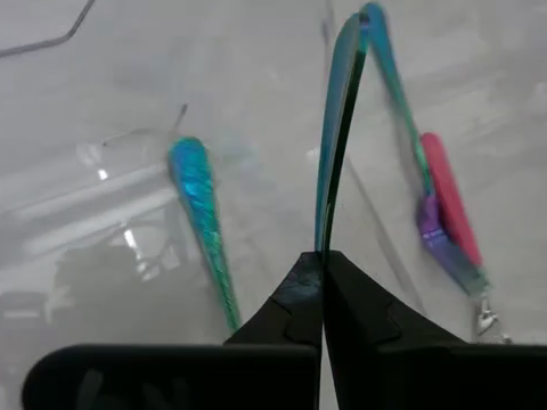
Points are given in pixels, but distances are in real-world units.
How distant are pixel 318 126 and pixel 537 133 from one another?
0.745ft

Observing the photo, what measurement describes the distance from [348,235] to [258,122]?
83 mm

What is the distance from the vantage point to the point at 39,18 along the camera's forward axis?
6.50 inches

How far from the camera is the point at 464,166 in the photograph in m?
0.27

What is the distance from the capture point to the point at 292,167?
0.21 m

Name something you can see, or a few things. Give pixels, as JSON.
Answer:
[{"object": "teal-handled fork", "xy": [336, 125]}]

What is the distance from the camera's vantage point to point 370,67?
0.24 metres

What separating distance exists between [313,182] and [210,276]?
79 mm

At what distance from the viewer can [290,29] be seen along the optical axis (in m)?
0.22

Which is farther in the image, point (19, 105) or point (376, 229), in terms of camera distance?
point (376, 229)

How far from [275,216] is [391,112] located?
0.376ft

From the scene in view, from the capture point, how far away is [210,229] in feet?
0.58

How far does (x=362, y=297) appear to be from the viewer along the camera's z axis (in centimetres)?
7.4

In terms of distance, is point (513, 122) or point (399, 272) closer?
point (399, 272)

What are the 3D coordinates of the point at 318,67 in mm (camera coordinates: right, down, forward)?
(28, -84, 227)

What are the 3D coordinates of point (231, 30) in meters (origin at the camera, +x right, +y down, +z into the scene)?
(-0.023, -0.097, 0.205)

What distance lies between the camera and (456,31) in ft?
0.95

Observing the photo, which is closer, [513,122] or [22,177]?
[22,177]
